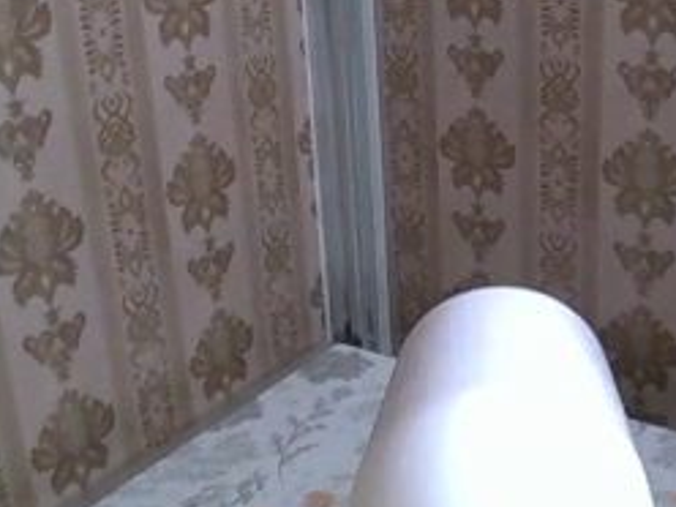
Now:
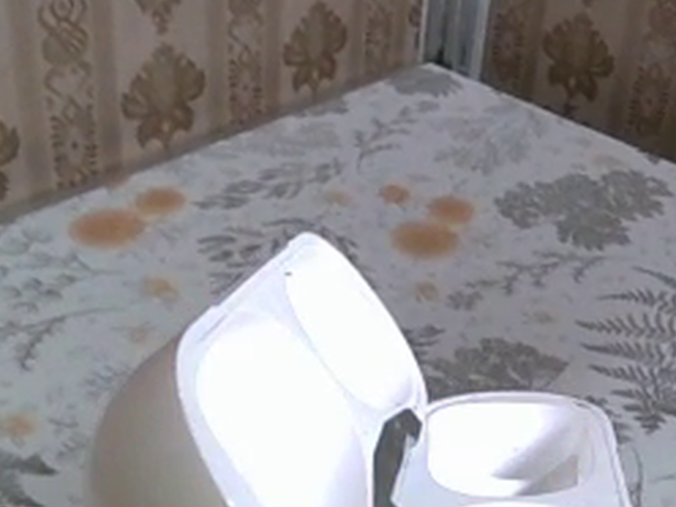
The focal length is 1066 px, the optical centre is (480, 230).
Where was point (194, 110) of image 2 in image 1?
[108, 446]
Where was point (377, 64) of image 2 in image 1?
[287, 352]
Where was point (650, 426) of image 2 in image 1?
out of view
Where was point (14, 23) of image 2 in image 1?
out of view
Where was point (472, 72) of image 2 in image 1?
[382, 344]
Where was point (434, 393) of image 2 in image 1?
out of view
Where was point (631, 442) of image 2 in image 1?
out of view
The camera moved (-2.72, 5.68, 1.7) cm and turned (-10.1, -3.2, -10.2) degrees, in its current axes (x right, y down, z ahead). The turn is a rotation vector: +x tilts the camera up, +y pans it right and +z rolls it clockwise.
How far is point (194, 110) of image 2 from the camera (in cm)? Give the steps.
Match in image 1: (108, 446)
Lens distortion: small
Corrected for the turn = (108, 446) rotated by (10.1, 3.2, 10.2) degrees = (163, 193)
Parallax in y = 193 - 110 = 83 px
Pixels from centre = 193 - 230 = -37 px
Depth = (focal length × move down - pixels from centre × move ahead) / parallax = (1066 × 5.68 - (-37) × 1.7) / 83 = (6054.88 - (-62.9)) / 83 = 6117.78 / 83 = 73.7 cm
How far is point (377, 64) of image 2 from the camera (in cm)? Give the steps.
Match in image 1: (287, 352)
Lens distortion: small
Corrected for the turn = (287, 352) rotated by (10.1, 3.2, 10.2) degrees = (346, 134)
Parallax in y = 134 - 64 = 70 px
Pixels from centre = 134 - 230 = -96 px
Depth = (focal length × move down - pixels from centre × move ahead) / parallax = (1066 × 5.68 - (-96) × 1.7) / 70 = (6054.88 - (-163.2)) / 70 = 6218.08 / 70 = 88.8 cm
